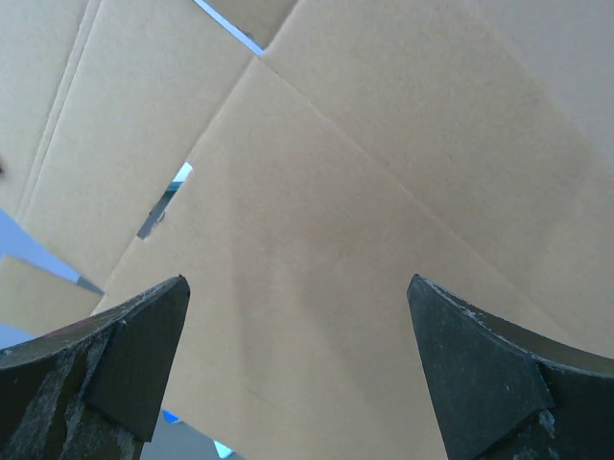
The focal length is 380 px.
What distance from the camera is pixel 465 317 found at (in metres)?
0.101

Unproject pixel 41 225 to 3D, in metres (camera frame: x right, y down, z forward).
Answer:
(-0.155, -0.004, 0.218)

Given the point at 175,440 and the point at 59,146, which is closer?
the point at 59,146

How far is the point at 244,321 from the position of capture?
0.727ft

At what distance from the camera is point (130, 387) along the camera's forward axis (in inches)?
3.96

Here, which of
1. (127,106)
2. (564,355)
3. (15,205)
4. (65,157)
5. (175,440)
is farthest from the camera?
(175,440)

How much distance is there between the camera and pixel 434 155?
0.152 meters

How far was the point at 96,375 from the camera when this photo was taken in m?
0.084

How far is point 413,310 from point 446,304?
0.110 ft

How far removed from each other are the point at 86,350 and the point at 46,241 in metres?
0.182

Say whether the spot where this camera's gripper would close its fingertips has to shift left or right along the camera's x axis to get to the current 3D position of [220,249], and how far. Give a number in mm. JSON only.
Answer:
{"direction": "left", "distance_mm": 42}

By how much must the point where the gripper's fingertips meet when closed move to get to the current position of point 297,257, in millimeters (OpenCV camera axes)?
(-1, -8, 43)

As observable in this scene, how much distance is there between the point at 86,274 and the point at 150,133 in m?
0.113

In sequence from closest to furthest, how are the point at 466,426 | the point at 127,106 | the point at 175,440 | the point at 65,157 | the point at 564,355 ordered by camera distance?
1. the point at 564,355
2. the point at 466,426
3. the point at 127,106
4. the point at 65,157
5. the point at 175,440

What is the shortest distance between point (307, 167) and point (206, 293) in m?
0.101

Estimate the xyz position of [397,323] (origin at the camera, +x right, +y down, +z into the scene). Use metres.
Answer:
(0.048, 0.048, 0.199)

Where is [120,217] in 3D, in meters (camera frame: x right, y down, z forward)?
(-0.100, -0.009, 0.201)

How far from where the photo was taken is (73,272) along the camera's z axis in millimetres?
236

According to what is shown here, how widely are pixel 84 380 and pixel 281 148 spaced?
113mm

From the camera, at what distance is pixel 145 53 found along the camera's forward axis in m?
0.152

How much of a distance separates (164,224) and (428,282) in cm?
13.6

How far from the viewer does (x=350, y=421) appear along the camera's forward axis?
0.244 meters

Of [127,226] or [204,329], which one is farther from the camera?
[204,329]

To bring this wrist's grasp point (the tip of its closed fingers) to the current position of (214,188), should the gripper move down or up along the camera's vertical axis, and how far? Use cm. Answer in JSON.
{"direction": "up", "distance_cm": 4.2}

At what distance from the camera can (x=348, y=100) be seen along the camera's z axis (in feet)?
0.480

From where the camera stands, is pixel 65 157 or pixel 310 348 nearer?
pixel 65 157

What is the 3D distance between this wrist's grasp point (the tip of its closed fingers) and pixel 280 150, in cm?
5.8
